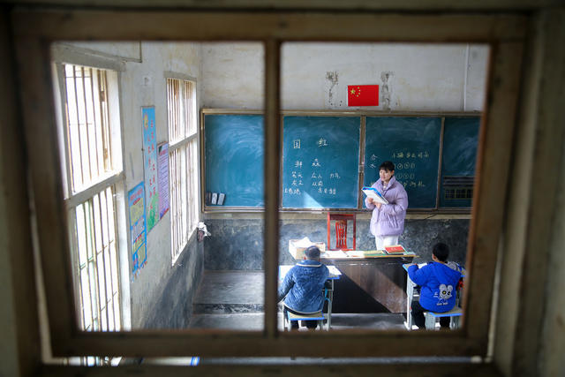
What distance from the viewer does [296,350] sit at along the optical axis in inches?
43.6

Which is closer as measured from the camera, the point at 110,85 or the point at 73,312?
the point at 73,312

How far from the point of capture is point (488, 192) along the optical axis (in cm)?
103

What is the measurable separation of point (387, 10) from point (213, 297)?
4448mm

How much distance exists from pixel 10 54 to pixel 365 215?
499 centimetres

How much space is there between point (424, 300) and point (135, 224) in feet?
8.17

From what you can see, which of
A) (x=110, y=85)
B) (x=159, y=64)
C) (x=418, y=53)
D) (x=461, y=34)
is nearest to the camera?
(x=461, y=34)

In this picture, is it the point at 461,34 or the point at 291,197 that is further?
the point at 291,197

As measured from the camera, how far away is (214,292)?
16.7ft

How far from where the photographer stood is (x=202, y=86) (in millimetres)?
5375

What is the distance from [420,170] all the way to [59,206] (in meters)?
5.07

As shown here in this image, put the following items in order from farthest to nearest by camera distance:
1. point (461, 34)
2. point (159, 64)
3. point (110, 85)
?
point (159, 64), point (110, 85), point (461, 34)

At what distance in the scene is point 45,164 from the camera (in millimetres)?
988

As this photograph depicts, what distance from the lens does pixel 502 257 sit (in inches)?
42.1

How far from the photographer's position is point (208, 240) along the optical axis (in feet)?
18.5

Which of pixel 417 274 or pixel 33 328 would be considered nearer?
pixel 33 328

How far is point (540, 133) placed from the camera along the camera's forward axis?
3.14ft

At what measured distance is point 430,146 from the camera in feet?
18.0

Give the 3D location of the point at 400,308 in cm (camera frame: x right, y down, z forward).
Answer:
(122, 124, 448)

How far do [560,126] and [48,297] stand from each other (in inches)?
49.3

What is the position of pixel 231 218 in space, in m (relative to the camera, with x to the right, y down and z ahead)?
(-0.66, 0.39, 5.60)

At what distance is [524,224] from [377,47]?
15.9 feet

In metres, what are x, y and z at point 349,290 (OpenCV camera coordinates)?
(0.68, 1.04, 4.44)
